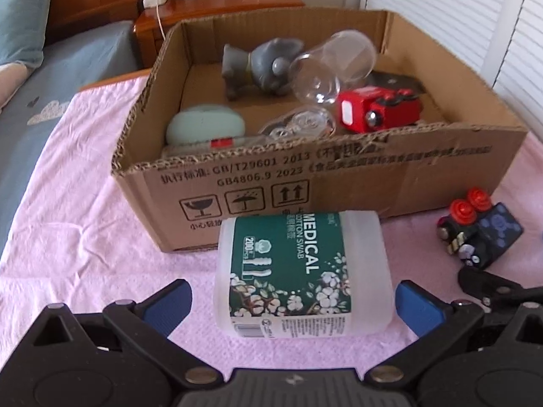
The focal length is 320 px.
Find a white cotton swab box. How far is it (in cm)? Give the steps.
Position in the image: (304, 275)
Edge pixels: (215, 280), (389, 271)
Size in the image = sqrt((389 - 215)^2 + (280 - 271)^2) = 174 px
Physical size ≈ 8.3 cm
Depth = focal length * physical size / size in the image = 320 * 8.3 / 174 = 15.3 cm
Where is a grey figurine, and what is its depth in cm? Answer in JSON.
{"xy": [262, 66], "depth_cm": 24.9}
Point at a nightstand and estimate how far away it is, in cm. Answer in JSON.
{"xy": [217, 9], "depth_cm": 70.2}
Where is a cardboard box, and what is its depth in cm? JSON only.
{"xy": [340, 186], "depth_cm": 17.0}
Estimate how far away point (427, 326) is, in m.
0.104
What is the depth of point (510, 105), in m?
0.502
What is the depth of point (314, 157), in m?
0.150
